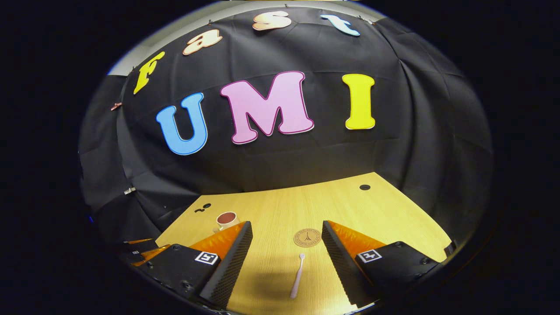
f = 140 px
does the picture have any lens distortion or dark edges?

yes, it's a wide fisheye view with a black border around the round image.

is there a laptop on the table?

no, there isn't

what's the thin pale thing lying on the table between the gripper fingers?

looks like a toothbrush

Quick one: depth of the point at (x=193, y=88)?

Approx. 18.4 inches.

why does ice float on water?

ice is less dense than liquid water because water expands when it freezes.

